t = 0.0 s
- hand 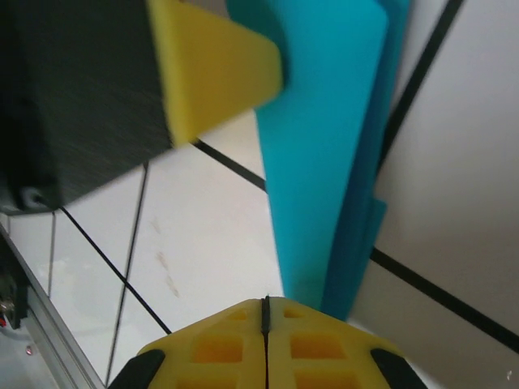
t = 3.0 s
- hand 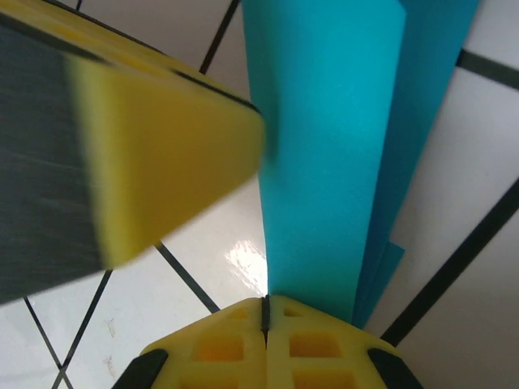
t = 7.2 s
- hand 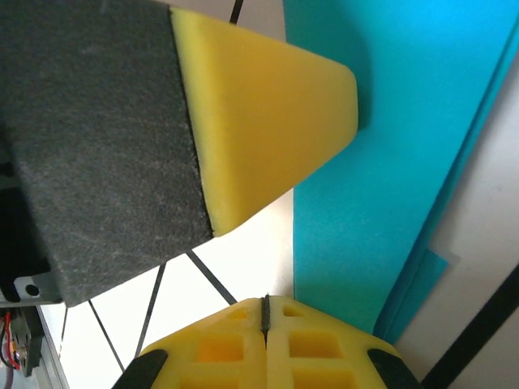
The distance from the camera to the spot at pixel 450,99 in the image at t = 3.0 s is 0.07m.
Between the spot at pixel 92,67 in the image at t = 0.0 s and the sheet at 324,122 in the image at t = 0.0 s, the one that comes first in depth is the spot at pixel 92,67 in the image at t = 0.0 s.
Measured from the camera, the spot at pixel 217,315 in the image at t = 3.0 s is 0.08m away.
